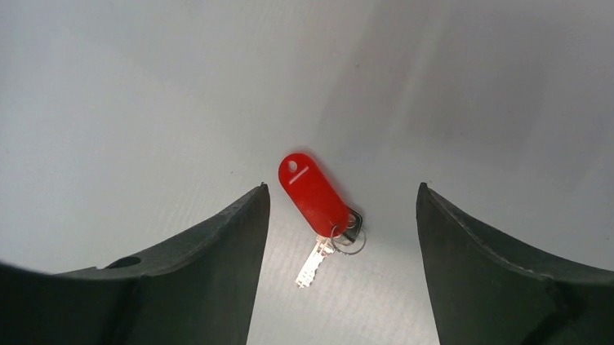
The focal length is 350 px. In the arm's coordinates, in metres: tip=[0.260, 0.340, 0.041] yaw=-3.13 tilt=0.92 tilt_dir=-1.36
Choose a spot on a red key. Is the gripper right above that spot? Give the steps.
Red key: at (313, 193)
Spot straight below the gripper: (358, 189)
Gap right in the picture ~ -0.021 m
Gap up in the picture ~ -0.002 m
Picture right, in the arm's axes = (cos(yaw), sin(yaw)) = (cos(-3.13), sin(-3.13)) = (-1.000, -0.012)
Picture up, in the arm's axes = (-sin(yaw), cos(yaw)) = (0.012, -1.000)
Move = gap right * picture right + gap up * picture up = -0.021 * (-1.000, -0.012) + (-0.002) * (0.012, -1.000) = (0.021, 0.002) m
New position = tip + move = (0.260, 0.340) + (0.021, 0.002) = (0.281, 0.342) m
Distance to move = sqrt(0.021**2 + 0.002**2) = 0.021 m
Lined up (within 0.02 m)? 0.021 >= 0.02, so no
